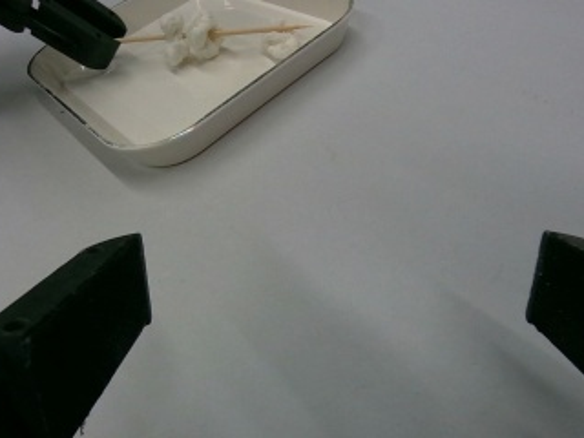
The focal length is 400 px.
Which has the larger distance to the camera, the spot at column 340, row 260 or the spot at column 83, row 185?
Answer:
The spot at column 83, row 185
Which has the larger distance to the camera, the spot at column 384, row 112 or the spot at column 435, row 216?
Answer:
The spot at column 384, row 112
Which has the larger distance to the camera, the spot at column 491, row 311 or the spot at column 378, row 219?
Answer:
The spot at column 378, row 219
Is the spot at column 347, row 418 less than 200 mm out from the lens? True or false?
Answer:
True
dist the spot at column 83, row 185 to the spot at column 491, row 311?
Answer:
Roughly 176 mm
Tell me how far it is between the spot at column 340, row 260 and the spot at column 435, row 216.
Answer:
Roughly 37 mm
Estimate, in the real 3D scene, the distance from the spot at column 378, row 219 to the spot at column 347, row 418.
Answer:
Roughly 66 mm
